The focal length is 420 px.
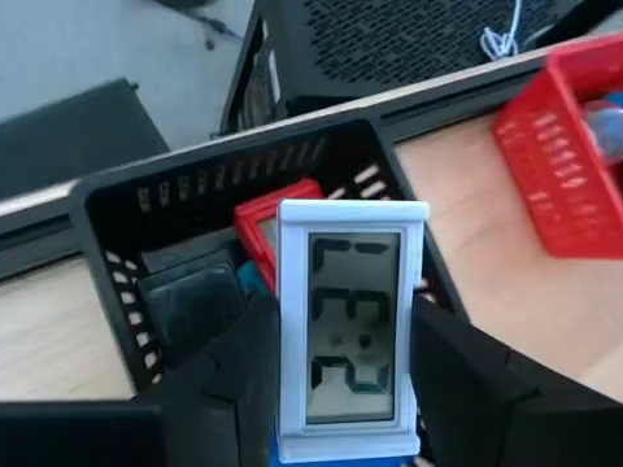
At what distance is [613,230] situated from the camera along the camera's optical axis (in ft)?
0.69

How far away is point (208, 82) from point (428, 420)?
47.44 inches

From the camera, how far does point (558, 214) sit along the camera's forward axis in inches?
9.28

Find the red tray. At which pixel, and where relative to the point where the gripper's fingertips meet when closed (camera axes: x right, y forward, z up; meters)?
(557, 155), offset (0.121, 0.112, 0.061)

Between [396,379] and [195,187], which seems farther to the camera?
[195,187]

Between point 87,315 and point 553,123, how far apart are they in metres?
0.23

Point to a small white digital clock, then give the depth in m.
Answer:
(352,330), 0.100 m

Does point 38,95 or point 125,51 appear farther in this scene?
point 125,51

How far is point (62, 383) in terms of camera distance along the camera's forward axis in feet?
0.49

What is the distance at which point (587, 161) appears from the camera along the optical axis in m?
0.21

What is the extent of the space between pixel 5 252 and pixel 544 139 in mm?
251

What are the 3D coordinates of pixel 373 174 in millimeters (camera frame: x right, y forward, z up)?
(24, 168, 23)

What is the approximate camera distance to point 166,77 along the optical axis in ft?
3.70

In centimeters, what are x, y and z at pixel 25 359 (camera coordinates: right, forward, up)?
(-10.4, 14.8, -4.6)

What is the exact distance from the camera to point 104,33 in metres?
1.11

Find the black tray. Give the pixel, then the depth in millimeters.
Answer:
(162, 206), 146 millimeters

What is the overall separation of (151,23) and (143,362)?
1.28 m

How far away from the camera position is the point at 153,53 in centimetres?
113.7

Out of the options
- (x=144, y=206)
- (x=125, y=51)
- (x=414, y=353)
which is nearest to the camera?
(x=414, y=353)

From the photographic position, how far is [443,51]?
0.66 metres
